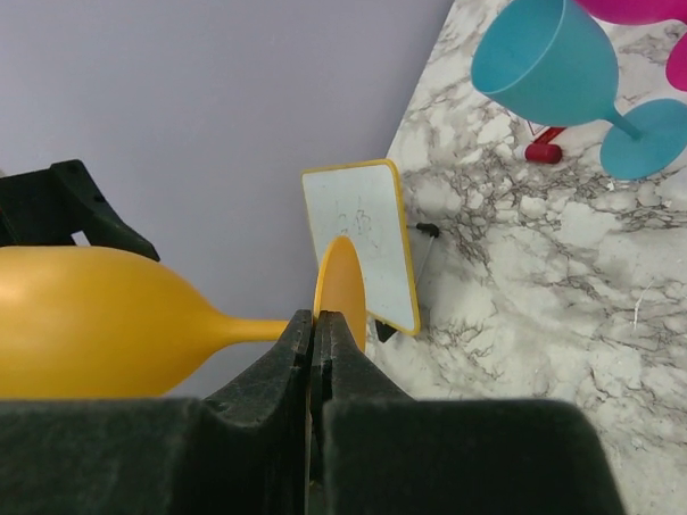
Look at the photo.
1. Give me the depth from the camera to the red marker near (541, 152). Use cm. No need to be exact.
Maybe 46cm.
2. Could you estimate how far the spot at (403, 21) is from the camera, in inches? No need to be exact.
Depth: 32in.
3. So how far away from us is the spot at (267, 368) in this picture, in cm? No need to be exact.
Its depth is about 9cm.
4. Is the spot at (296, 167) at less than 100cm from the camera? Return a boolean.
true
